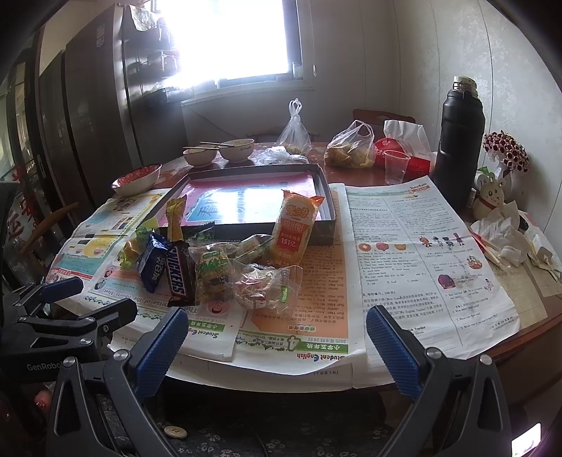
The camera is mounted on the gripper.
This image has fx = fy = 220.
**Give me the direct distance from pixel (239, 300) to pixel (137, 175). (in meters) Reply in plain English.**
From pixel (239, 300) to pixel (137, 175) it is 0.626 meters.

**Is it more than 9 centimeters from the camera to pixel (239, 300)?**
yes

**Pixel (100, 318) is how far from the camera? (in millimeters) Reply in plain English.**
From the lens, pixel (100, 318) is about 99 millimeters away.

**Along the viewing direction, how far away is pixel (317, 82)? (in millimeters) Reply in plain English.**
The z-distance from the camera to pixel (317, 82) is 1077 millimeters.

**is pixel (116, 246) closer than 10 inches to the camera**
no

